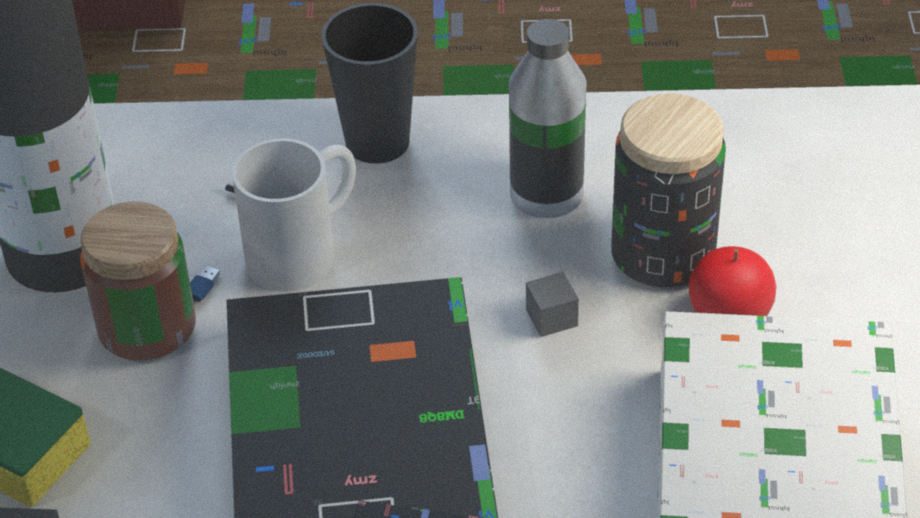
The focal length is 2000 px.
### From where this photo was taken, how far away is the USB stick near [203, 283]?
4.8 feet

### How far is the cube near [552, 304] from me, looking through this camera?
4.6 feet

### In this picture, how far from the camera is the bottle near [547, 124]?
4.8 feet

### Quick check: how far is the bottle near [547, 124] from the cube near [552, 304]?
0.4 feet

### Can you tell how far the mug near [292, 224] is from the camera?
4.7 feet

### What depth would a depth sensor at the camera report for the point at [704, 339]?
4.4 feet

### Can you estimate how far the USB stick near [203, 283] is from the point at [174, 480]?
0.6 feet

